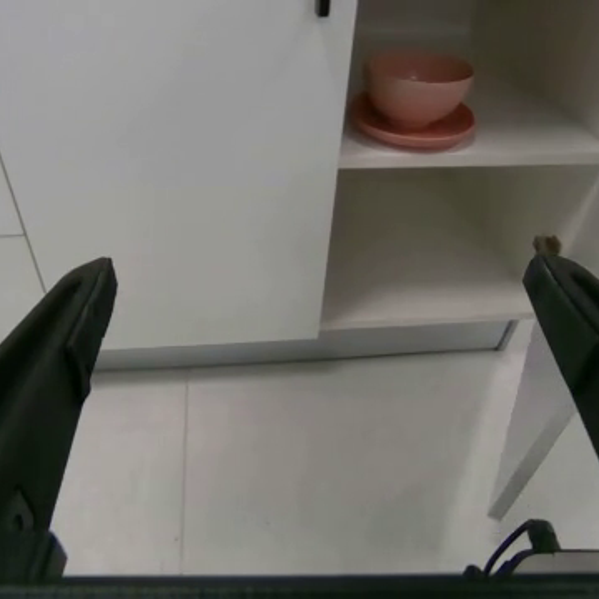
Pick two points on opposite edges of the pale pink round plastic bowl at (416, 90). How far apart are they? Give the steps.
Real size: about 12.4 cm
Edges: (368, 90), (468, 90)
Apparent size = 468 - 368 = 100 px
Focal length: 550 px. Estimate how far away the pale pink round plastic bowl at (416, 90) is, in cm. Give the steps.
Depth = focal length * real size / apparent size = 550 * 12.4 / 100 = 68.2 cm
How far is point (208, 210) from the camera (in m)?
0.666
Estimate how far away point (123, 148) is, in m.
0.604
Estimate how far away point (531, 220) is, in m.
0.883
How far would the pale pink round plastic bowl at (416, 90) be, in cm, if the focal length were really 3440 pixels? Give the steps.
Depth = focal length * real size / apparent size = 3440 * 12.4 / 100 = 426.6 cm
